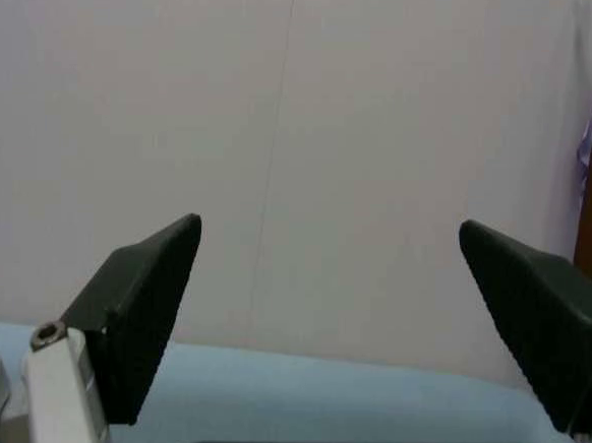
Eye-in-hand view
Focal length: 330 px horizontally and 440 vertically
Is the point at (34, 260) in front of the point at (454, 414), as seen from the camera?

Yes

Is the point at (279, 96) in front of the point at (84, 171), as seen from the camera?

No

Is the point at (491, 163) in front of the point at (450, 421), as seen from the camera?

No

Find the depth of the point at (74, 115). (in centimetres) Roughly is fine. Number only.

50

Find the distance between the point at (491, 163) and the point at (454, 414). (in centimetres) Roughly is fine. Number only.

42

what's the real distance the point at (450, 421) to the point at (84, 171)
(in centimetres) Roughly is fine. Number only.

72

